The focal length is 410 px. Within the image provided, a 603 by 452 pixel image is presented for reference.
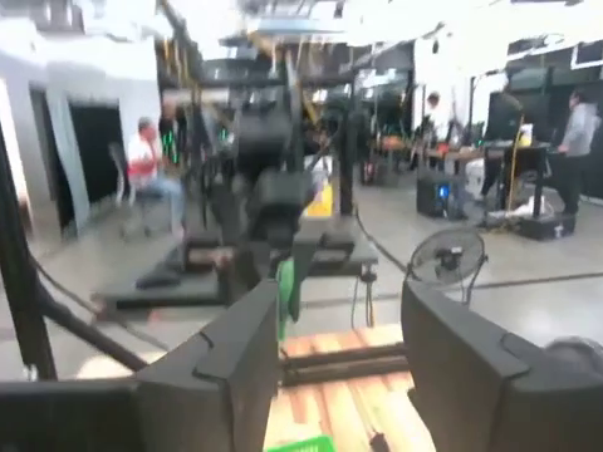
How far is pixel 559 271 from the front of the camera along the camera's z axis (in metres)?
3.428

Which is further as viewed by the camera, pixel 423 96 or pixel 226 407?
pixel 423 96

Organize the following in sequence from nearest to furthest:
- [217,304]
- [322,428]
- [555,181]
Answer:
[322,428] < [217,304] < [555,181]

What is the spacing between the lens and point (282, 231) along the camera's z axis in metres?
0.434

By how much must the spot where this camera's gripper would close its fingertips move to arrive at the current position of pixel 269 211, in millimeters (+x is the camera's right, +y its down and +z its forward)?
(-44, -34, 311)

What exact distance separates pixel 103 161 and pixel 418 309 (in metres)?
6.117

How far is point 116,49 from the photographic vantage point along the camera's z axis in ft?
17.192

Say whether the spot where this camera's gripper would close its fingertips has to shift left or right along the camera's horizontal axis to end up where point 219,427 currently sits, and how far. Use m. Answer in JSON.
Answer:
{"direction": "left", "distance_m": 0.022}

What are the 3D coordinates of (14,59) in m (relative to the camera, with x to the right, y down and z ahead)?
(-3.485, -2.023, 4.916)

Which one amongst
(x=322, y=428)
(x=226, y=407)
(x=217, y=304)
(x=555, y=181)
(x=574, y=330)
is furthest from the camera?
(x=555, y=181)

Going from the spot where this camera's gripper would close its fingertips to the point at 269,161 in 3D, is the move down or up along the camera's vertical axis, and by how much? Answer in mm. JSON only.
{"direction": "up", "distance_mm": 91}

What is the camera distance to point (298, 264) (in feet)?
1.360

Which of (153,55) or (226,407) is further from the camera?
(153,55)

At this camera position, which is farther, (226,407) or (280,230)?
(280,230)

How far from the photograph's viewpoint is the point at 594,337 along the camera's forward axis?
8.071ft

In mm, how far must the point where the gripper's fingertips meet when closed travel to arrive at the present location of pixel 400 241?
4381

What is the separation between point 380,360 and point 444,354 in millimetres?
815

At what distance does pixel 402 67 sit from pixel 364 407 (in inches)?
225.75

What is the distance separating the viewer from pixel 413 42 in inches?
218.19

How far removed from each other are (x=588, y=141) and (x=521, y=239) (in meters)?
1.373

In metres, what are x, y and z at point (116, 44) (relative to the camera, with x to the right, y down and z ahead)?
(-2.390, -2.342, 5.229)

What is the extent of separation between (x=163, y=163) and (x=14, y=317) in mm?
4485

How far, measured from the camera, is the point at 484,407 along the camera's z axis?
68 mm

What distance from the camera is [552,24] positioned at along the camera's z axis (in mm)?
4851

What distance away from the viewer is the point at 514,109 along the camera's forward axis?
4.370 meters

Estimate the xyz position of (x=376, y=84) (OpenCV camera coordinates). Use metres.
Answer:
(1.086, -2.054, 5.894)

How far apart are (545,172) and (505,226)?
70.6cm
